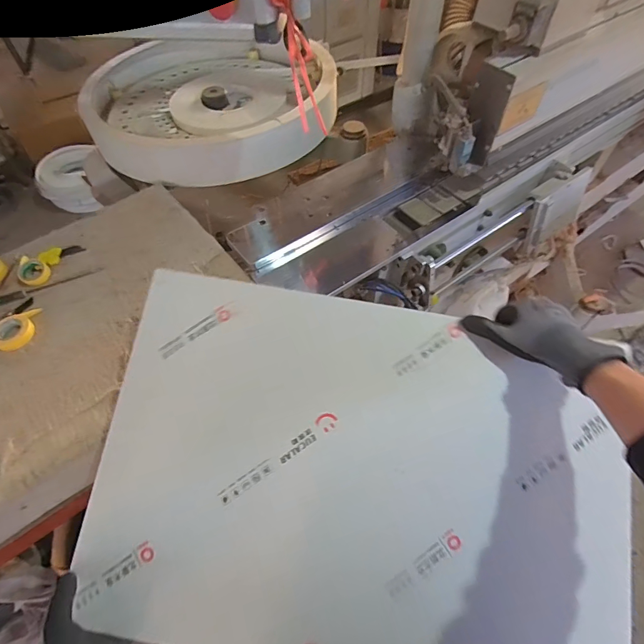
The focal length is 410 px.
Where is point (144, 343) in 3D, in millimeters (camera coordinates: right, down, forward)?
(-243, 30, 557)

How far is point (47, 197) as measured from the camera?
80.81 inches

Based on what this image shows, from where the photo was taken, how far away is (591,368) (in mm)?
457

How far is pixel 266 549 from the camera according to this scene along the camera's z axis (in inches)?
20.20

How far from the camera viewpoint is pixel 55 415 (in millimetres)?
616

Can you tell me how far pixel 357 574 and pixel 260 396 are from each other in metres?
0.25

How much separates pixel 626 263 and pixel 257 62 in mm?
1959

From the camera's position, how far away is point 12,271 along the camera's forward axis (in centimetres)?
76.9

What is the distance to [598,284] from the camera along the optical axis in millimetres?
1934

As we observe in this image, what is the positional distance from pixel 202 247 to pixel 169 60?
2.557 ft

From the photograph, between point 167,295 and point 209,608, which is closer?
point 209,608

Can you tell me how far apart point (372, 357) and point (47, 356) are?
54.5 cm

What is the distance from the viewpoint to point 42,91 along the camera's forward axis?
6.971 ft

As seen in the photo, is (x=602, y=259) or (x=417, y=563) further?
(x=602, y=259)

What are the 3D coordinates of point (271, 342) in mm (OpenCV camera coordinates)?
(-70, 28, 557)

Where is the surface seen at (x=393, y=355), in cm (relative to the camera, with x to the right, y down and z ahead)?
(9.7, 4.5, 55.1)

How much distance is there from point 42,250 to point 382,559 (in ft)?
2.72

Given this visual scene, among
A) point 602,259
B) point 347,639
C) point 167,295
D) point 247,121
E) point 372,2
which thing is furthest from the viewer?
point 372,2

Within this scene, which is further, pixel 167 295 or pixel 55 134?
pixel 55 134

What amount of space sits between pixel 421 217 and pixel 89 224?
2.317 ft

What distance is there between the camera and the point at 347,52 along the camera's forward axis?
2254 millimetres

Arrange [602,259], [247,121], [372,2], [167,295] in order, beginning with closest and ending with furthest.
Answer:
[167,295], [247,121], [602,259], [372,2]

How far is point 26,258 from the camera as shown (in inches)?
30.96
